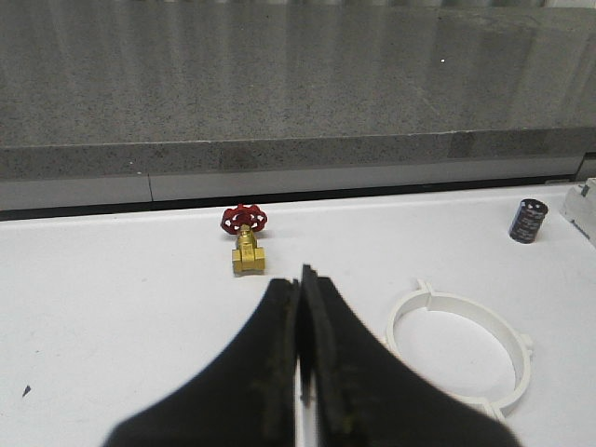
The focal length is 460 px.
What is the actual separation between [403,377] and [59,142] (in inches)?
20.14

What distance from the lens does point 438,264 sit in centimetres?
50.5

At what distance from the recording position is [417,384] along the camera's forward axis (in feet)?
0.234

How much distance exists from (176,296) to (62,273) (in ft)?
0.408

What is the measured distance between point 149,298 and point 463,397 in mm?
298

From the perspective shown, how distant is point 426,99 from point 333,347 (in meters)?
0.588

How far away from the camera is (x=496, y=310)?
0.455 metres

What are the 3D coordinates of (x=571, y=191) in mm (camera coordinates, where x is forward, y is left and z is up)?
(561, -332, 14)

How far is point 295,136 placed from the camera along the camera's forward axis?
526 millimetres

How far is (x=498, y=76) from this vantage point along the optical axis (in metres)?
0.700

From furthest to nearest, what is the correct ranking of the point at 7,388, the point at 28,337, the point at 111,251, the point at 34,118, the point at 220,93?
the point at 220,93 → the point at 34,118 → the point at 111,251 → the point at 28,337 → the point at 7,388

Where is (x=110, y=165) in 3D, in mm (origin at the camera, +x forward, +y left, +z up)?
(511, 210, 42)

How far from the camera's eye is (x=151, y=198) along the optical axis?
1.844 ft

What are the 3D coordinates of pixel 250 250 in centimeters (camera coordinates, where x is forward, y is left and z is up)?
(47.9, 5.0, -5.0)

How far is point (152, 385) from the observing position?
378 millimetres

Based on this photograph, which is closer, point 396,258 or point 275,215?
point 396,258

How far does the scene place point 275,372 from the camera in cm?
7.5

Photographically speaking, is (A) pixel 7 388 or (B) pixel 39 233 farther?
(B) pixel 39 233

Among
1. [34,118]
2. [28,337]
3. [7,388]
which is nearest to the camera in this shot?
[7,388]

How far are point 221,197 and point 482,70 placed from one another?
0.458 metres

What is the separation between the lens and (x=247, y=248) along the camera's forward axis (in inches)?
18.92

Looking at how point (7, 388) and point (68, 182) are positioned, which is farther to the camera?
point (68, 182)

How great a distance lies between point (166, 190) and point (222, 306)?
183 mm
